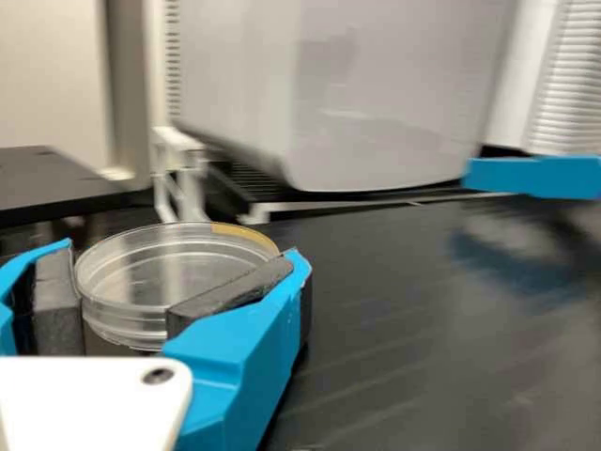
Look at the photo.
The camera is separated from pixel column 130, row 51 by 33.5 centimetres.
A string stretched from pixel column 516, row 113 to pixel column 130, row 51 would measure 39.7 centimetres.
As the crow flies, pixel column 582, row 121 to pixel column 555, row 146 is 3.3 centimetres.
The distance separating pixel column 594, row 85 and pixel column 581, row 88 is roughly 1.9 centimetres.
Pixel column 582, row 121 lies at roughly 43.4 centimetres from the camera.
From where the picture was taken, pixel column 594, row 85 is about 42.3 centimetres away.
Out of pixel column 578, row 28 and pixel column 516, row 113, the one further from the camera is pixel column 516, row 113.
